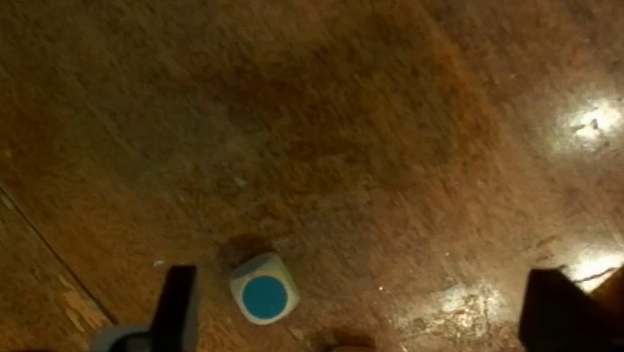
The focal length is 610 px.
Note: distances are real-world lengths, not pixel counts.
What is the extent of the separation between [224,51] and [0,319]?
137mm

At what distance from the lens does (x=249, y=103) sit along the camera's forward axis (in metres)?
0.22

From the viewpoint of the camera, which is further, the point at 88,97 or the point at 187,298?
the point at 88,97

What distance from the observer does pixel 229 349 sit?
23.3cm

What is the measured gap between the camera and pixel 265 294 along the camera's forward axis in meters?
0.21

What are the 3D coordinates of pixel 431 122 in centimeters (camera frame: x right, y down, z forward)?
(4.2, -1.8, 22.4)

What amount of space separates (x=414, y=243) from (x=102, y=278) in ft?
0.39

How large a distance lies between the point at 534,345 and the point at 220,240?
0.12 m

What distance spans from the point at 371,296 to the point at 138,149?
10.4 cm

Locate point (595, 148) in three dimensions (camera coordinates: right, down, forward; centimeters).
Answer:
(9.9, -0.9, 22.9)

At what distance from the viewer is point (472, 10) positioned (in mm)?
219

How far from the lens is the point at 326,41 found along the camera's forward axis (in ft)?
0.71

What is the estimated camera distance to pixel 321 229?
228 millimetres

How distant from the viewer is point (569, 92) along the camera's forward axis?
22.5 centimetres

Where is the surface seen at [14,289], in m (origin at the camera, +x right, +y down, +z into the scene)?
(-0.117, 0.044, 0.224)

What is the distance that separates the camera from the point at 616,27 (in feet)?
0.73

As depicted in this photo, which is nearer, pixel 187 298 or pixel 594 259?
pixel 187 298

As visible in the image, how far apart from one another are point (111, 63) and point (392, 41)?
0.10 m

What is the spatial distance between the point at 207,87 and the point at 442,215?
0.320ft

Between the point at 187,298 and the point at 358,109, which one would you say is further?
the point at 358,109

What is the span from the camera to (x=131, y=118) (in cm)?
21.7
